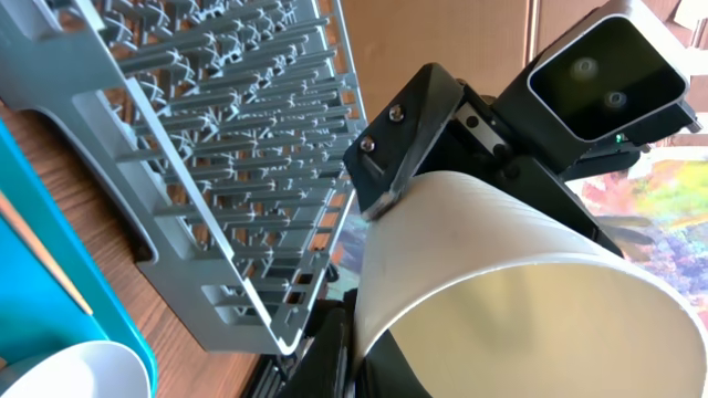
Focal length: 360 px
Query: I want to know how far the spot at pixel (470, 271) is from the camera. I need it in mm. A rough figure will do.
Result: 71 mm
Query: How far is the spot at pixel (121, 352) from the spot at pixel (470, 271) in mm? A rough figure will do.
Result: 296 mm
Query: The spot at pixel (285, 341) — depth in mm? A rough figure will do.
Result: 396 mm
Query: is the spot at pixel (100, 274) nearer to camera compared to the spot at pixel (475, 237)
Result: nope
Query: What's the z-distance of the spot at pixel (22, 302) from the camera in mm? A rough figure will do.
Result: 246 mm
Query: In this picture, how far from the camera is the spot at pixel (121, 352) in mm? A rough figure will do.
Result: 267 mm
